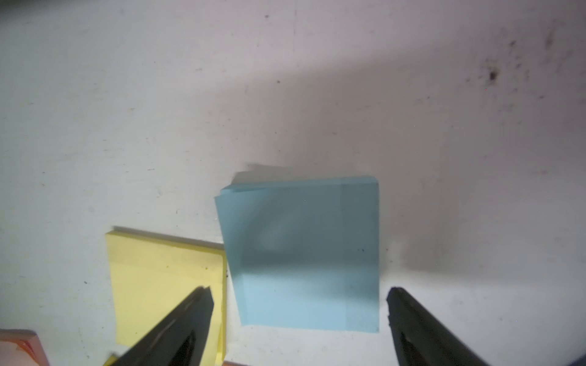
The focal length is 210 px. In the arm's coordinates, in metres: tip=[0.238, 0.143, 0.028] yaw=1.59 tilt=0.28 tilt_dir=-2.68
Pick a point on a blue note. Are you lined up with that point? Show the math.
Blue note: at (308, 276)
Spot straight below the gripper: (298, 280)
Offset right in the image ≈ 0.005 m
Offset up in the image ≈ 0.003 m
Image right, in the arm's axes = (cos(yaw), sin(yaw)) = (cos(1.59), sin(1.59)) = (-0.019, 1.000)
Image up, in the arm's axes = (-sin(yaw), cos(yaw)) = (-1.000, -0.019)
Move = offset right × image right + offset up × image up = 0.005 × (-0.019, 1.000) + 0.003 × (-1.000, -0.019) = (-0.003, 0.005) m
New position = tip + move = (0.238, 0.143) + (-0.003, 0.005) = (0.235, 0.148) m
Distance to move = √((-0.003)² + 0.005²) = 0.006 m
Lined up (within 0.02 m)? 0.006 < 0.02, so yes
